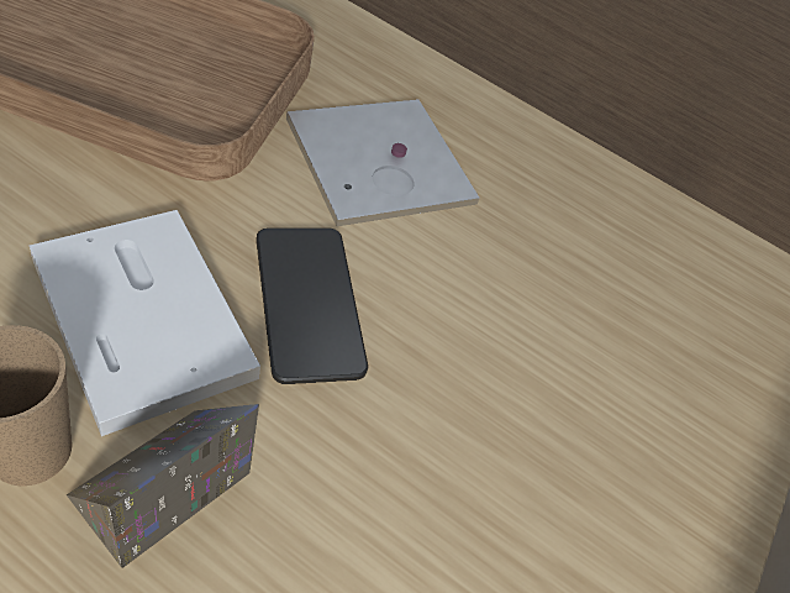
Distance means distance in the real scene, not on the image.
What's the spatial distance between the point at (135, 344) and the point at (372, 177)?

29.1 centimeters

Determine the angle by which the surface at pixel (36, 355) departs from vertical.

4 degrees

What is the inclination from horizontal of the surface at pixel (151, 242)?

0 degrees

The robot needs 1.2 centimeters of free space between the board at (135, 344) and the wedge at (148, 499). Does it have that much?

no

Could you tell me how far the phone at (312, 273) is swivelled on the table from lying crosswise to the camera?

79 degrees

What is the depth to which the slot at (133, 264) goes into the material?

1.0 centimeters

